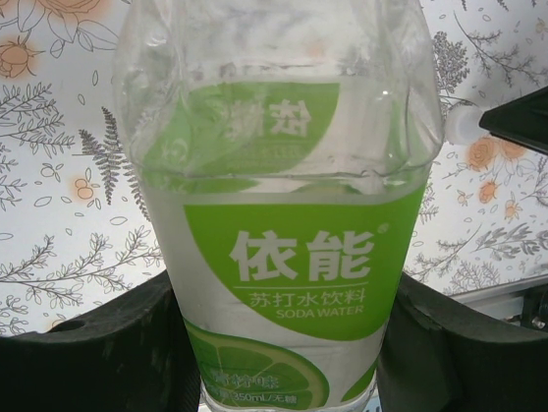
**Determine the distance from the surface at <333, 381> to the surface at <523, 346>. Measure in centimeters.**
6.4

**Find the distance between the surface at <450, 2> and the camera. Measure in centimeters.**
29.1

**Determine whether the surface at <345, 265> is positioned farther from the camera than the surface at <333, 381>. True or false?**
False

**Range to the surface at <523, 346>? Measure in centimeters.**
4.1

